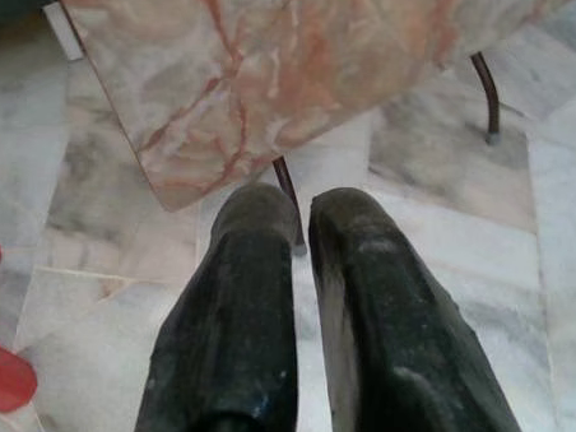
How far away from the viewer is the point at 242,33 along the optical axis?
0.57 metres

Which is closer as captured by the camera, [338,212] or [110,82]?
[338,212]

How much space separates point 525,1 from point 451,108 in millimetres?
284

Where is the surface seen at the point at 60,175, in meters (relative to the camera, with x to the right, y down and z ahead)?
(-0.477, -0.085, 1.054)

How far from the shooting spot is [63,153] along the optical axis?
1.08 m

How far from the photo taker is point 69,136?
3.621 ft

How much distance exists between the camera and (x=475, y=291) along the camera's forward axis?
0.89 metres

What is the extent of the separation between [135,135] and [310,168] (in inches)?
19.00

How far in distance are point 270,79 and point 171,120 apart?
0.448 feet

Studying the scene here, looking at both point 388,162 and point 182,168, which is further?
point 388,162

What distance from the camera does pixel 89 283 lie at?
0.93 m

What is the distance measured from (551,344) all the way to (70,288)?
2.636 ft

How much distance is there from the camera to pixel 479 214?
959mm

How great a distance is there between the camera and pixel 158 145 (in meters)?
0.62

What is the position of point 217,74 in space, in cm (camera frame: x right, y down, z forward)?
(-8.5, -16.6, 59.4)

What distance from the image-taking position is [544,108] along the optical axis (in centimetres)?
107.1

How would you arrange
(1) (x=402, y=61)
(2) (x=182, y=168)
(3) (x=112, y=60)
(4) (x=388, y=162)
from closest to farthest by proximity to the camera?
1. (3) (x=112, y=60)
2. (2) (x=182, y=168)
3. (1) (x=402, y=61)
4. (4) (x=388, y=162)

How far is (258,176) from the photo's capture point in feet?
3.33

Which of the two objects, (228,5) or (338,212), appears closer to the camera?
(338,212)

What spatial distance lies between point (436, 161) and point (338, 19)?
466 millimetres

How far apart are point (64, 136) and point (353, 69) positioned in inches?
27.59

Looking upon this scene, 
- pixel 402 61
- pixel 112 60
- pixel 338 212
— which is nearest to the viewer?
pixel 338 212

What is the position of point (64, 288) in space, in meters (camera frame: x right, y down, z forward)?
(-0.405, 0.131, 0.924)
